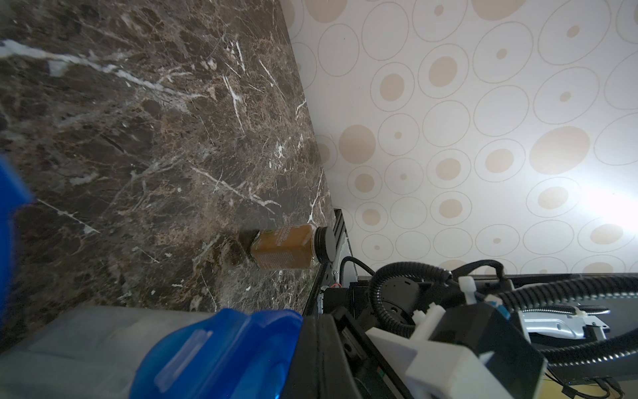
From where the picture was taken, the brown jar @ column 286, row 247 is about 11 inches away.
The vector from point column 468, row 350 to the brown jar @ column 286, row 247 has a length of 8 inches.
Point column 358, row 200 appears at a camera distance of 28 inches.
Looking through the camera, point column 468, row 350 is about 3 inches away.
